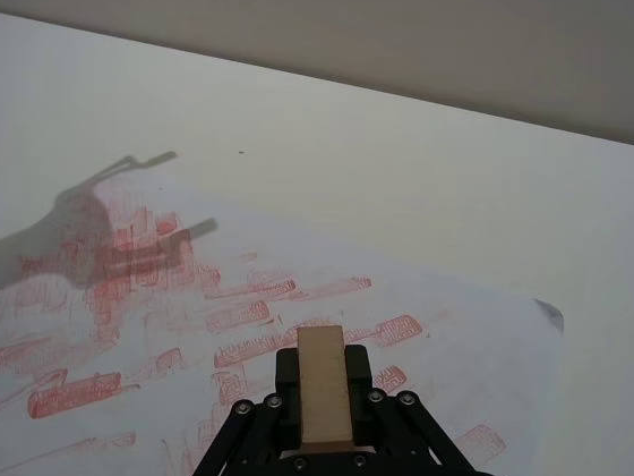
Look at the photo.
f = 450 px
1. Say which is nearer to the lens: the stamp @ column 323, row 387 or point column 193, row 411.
the stamp @ column 323, row 387
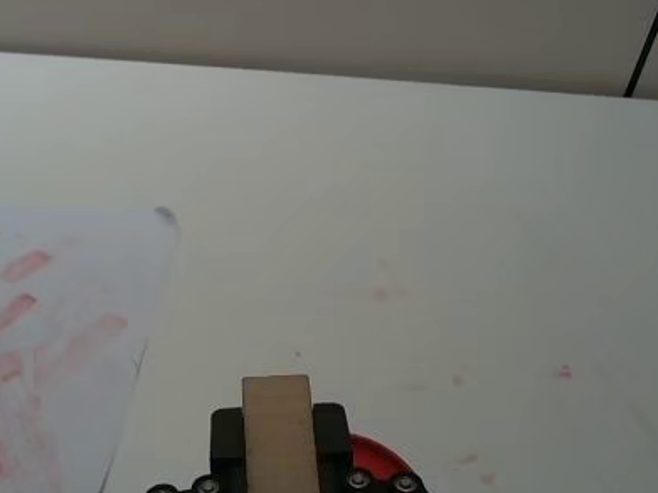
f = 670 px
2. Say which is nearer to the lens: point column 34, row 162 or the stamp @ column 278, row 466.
the stamp @ column 278, row 466
